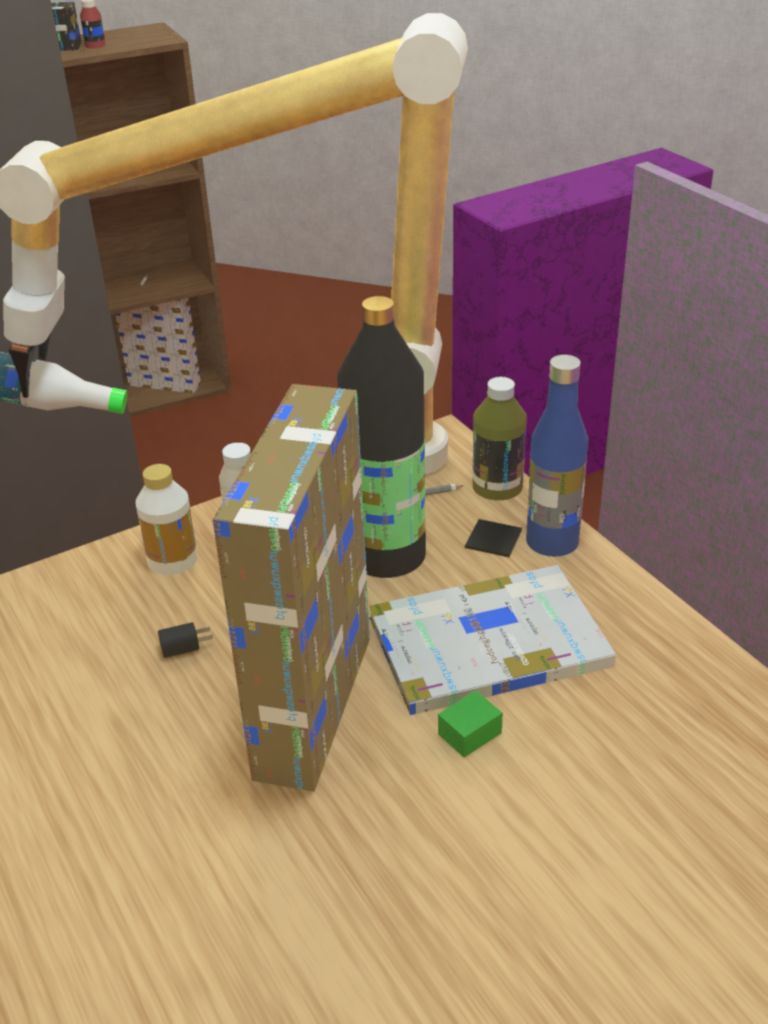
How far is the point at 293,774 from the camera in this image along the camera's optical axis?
1.036 m

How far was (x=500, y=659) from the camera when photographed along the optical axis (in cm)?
114.9

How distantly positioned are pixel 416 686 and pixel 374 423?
26.2 centimetres

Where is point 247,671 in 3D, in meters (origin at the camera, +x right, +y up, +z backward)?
(-0.114, -0.133, -0.969)

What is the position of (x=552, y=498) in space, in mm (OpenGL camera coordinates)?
(181, 15, -1252)

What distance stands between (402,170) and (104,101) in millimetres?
1983

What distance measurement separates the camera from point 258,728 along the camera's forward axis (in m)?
1.010

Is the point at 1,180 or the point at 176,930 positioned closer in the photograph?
the point at 176,930

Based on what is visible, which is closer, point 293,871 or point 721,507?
point 293,871

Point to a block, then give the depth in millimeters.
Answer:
[470, 723], 1068 millimeters

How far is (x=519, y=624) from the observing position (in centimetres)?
118.8

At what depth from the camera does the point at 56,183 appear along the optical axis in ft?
4.177

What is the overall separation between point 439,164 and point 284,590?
1.776 feet

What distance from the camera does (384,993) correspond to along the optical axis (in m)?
0.888

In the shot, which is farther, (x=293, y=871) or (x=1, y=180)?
(x=1, y=180)

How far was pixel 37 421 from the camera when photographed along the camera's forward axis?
92.40 inches

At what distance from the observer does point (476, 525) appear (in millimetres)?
1342

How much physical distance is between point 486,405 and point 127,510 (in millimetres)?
1421
